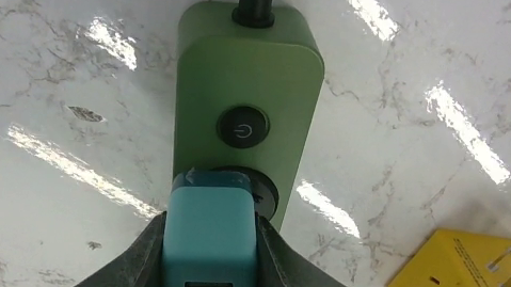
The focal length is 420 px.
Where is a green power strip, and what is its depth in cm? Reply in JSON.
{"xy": [268, 69], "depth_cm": 12.6}
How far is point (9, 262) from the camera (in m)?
0.222
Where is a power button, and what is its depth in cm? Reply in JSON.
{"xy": [242, 125], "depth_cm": 13.6}
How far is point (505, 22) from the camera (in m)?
0.151
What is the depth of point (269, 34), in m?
0.123
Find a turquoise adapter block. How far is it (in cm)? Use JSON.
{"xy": [209, 239], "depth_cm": 11.9}
